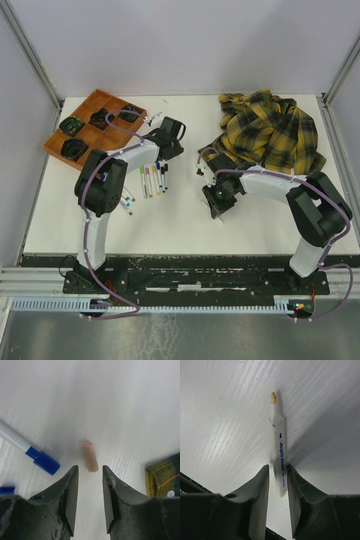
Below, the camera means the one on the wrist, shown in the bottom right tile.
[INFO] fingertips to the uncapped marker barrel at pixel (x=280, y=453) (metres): 0.021
